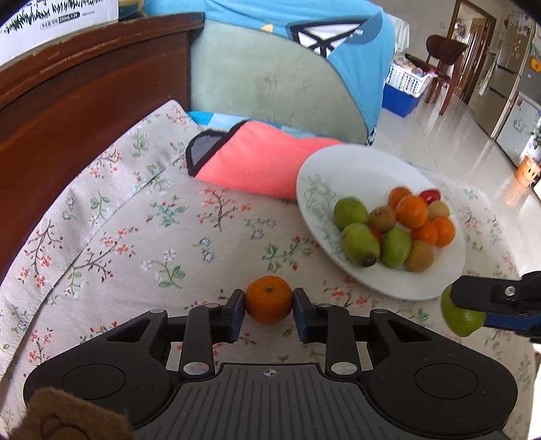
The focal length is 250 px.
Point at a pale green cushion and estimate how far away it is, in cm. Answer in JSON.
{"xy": [267, 88], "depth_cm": 35.2}
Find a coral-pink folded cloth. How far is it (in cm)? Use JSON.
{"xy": [257, 162], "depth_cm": 25.3}
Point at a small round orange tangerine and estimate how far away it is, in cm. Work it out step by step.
Position in the image: (269, 300)
Edge pixels: (268, 275), (268, 324)
Span in pixels = 324 − 275 = 49 px
True span ≈ 2.8 cm
Distance from the camera = focal length × true span / span in pixels = 250 × 2.8 / 49 = 14.3 cm
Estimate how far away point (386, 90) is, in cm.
139.0
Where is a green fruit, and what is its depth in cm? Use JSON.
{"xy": [460, 316], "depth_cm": 10.9}
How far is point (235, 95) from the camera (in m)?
0.38
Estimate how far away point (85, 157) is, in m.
0.21
